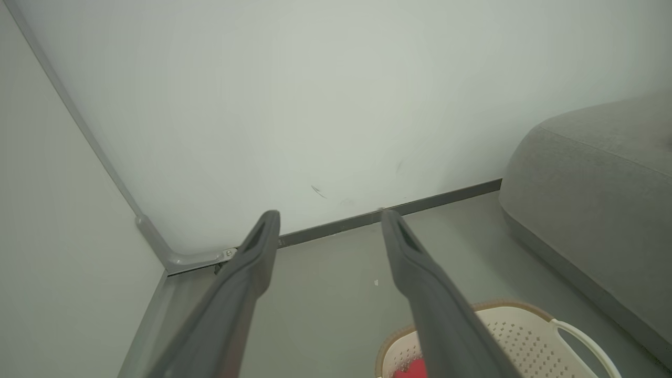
the basket seen at (524,331) distance to camera = 40 cm
the surface at (80,96) depth = 52 cm
Euclidean the surface at (230,200)–the surface at (75,120) = 37 cm
